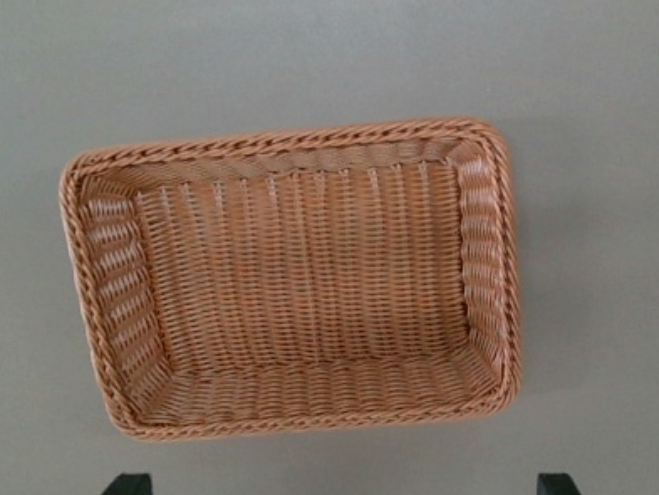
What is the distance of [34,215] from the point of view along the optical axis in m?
0.583

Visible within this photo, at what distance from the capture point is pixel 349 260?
562 mm

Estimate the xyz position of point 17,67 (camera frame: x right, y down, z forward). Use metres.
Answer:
(-0.255, -0.148, 0.555)

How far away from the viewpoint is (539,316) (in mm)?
564

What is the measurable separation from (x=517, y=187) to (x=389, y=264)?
0.127 metres

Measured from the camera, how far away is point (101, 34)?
1.779 feet

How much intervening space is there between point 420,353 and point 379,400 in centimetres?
6.1

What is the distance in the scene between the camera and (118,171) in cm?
51.5

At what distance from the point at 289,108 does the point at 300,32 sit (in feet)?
0.200

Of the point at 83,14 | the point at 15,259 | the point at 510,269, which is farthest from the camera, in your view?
the point at 15,259

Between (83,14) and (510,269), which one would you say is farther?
(83,14)

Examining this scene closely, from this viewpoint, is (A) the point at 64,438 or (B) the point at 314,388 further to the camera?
(A) the point at 64,438

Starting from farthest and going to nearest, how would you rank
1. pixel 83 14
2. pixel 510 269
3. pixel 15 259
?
pixel 15 259, pixel 83 14, pixel 510 269

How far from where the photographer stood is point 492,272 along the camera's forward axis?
515mm

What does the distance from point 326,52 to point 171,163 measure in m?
0.152

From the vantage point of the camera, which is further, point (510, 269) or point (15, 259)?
point (15, 259)

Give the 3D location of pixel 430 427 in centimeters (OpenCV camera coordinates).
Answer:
(9.3, 16.5, 59.5)

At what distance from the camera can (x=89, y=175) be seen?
20.02 inches

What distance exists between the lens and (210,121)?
55.1 cm

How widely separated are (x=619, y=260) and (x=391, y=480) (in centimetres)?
29.2

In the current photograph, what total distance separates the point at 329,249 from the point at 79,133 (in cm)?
23.1

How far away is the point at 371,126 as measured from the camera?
482 mm

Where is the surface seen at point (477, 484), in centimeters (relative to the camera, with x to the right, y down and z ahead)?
(14.0, 22.4, 60.6)
